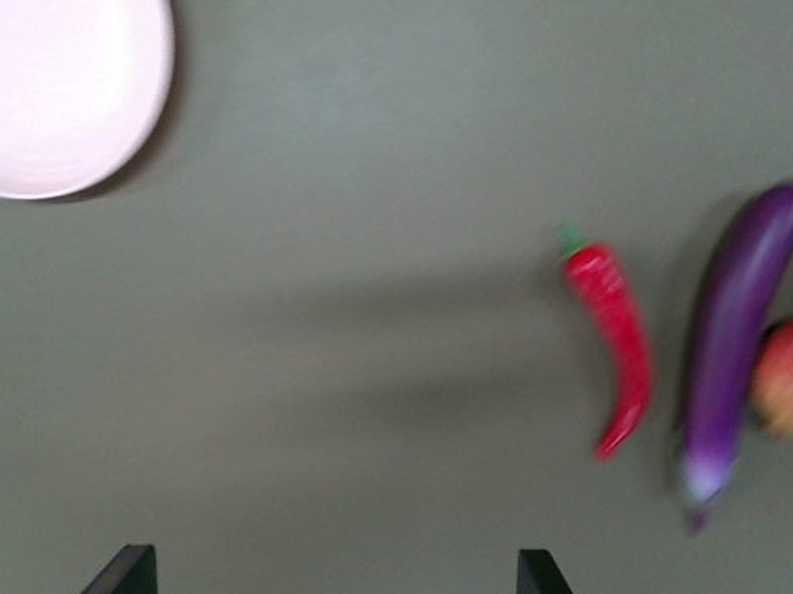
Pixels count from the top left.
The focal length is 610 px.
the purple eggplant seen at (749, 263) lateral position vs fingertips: 241 mm to the right
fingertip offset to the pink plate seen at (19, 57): 219 mm to the left, then 215 mm up, then 242 mm forward
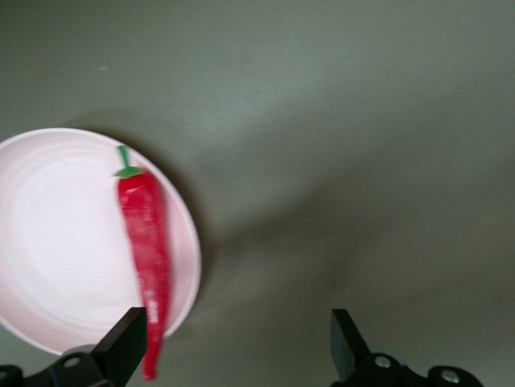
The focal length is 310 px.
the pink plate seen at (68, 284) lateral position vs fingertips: 161 mm to the left
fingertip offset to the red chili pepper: 78 mm to the left, then 54 mm up, then 70 mm forward
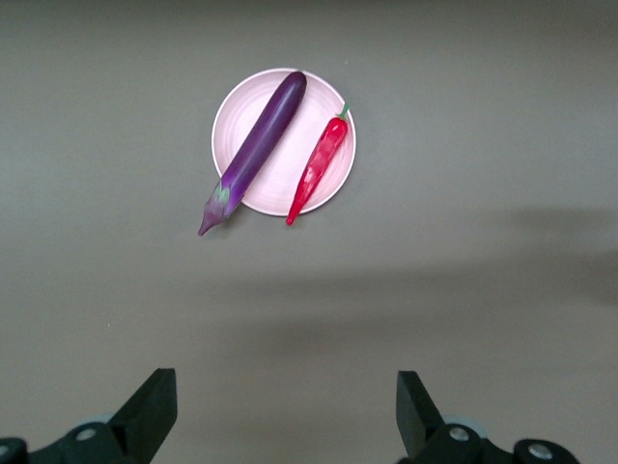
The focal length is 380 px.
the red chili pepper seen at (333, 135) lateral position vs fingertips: 39 mm to the right
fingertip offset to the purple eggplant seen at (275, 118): 38 mm to the left, then 187 mm up, then 342 mm forward
